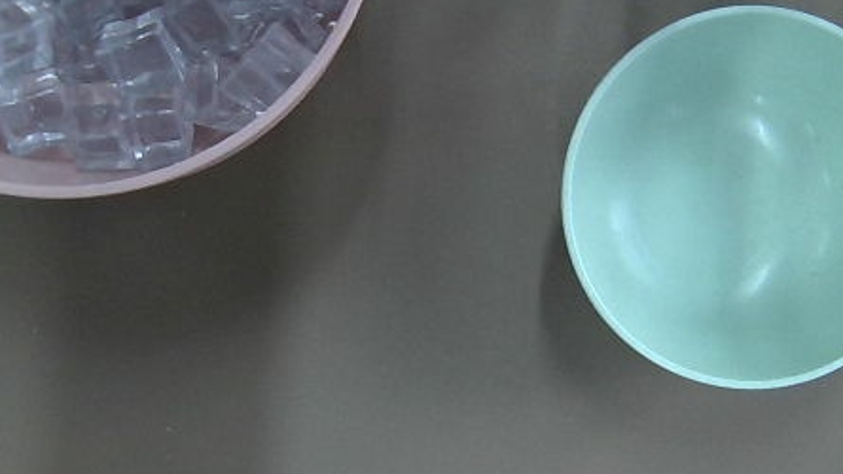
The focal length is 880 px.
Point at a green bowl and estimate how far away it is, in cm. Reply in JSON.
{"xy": [753, 182], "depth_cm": 35.9}
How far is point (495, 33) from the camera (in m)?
0.361
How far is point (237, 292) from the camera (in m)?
0.358
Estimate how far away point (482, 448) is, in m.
0.363
